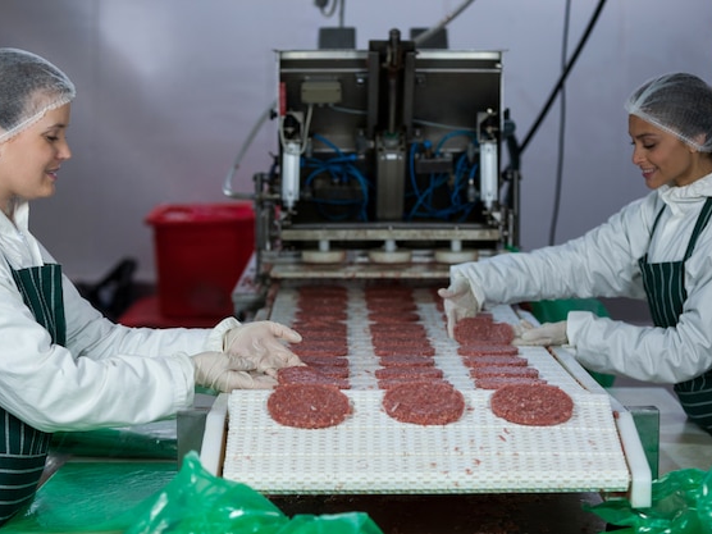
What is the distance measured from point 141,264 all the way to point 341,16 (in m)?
3.14

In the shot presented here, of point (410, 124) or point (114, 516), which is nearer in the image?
point (114, 516)

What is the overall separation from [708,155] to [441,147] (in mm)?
1353

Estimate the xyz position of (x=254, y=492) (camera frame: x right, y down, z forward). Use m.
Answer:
(-0.20, 0.45, 1.97)

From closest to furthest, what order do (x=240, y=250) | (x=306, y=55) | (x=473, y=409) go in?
(x=473, y=409) < (x=306, y=55) < (x=240, y=250)

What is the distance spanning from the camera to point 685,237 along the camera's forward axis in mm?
3161

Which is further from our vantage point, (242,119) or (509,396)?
(242,119)

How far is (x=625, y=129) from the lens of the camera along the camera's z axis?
6785 mm

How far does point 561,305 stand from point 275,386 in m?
1.97

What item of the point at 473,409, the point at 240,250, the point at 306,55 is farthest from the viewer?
the point at 240,250

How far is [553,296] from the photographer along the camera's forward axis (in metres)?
3.60

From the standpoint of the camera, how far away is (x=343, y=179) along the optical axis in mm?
4345

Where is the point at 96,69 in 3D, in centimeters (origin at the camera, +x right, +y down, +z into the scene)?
(-188, -143, 710)

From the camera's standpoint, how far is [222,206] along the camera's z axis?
6.89 metres

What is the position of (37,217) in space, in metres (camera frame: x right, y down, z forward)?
(-2.37, -0.37, 7.32)

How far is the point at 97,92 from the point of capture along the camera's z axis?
711 centimetres

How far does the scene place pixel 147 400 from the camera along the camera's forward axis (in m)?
2.35

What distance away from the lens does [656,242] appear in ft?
10.8

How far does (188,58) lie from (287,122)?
10.8 ft

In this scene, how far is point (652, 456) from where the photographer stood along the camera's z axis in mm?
2377

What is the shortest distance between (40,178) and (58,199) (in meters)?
5.01

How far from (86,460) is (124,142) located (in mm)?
4581

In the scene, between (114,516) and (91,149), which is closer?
(114,516)
